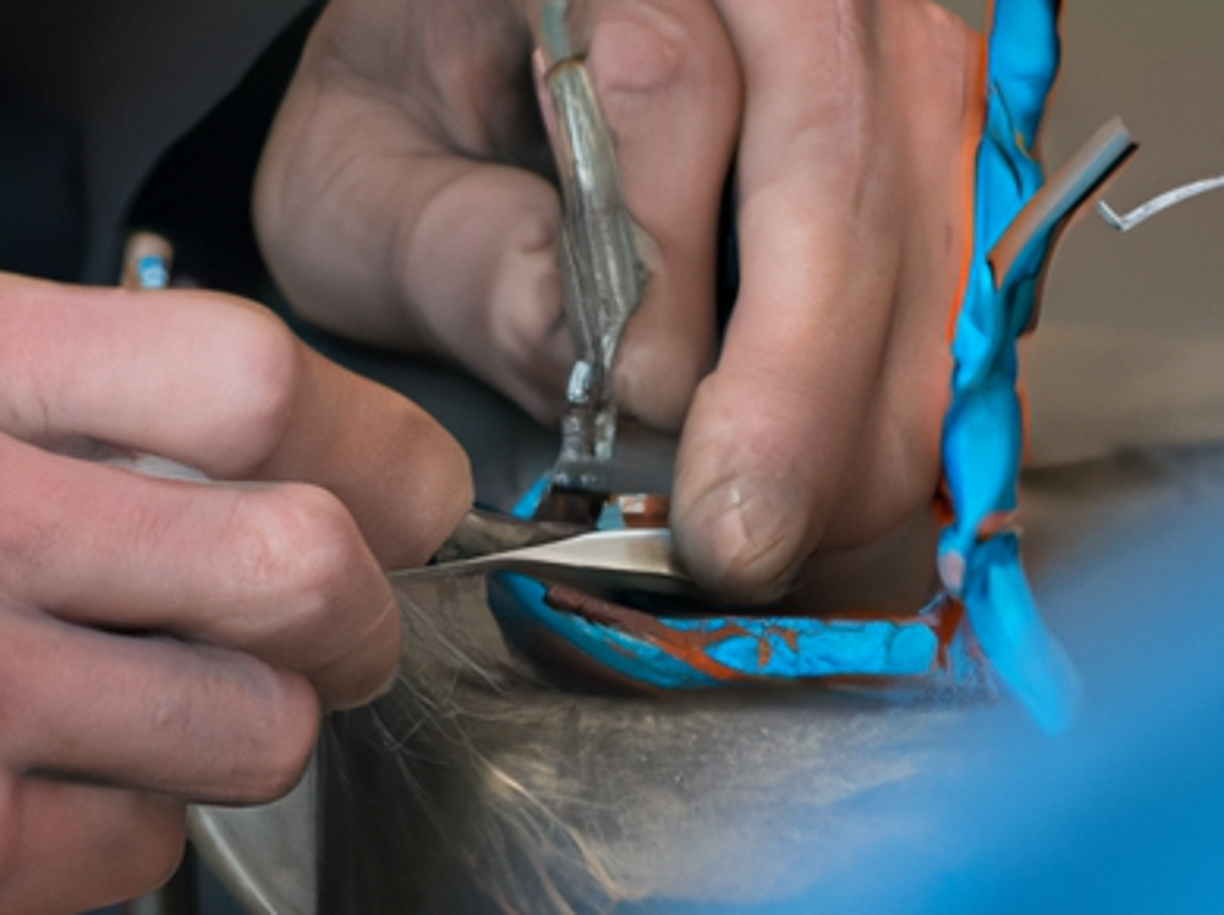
- sensor-to-metal tool at (589,290) distance: 299 millimeters.
- farther target (point (300,290), point (335,435)): Point (300,290).
- point (325,117) vs point (888,775) farther: Point (325,117).
- Euclidean distance the metal tool at (589,290) to point (335,435): 57 millimeters.
